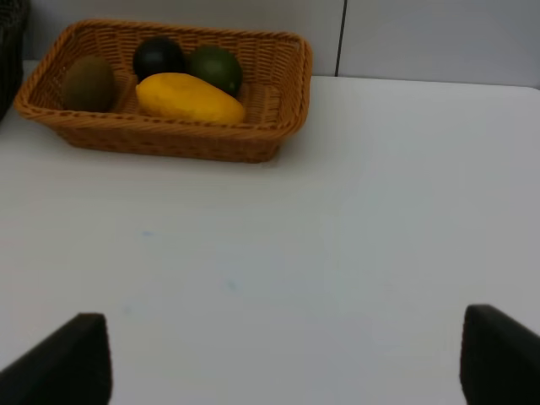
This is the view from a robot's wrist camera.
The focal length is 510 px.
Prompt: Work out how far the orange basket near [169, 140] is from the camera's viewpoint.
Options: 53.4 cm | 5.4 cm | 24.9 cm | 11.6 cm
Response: 53.4 cm

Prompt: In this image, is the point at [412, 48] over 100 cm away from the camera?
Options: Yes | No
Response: No

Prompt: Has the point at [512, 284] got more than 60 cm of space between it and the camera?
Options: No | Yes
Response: No

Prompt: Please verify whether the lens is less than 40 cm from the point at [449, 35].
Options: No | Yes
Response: No

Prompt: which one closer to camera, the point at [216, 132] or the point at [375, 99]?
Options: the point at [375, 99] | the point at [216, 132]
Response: the point at [216, 132]

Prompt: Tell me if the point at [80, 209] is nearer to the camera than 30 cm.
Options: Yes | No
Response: No

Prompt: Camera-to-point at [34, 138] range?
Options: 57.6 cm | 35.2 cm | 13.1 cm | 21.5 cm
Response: 57.6 cm

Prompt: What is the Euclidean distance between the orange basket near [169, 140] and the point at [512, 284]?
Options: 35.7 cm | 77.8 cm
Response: 35.7 cm

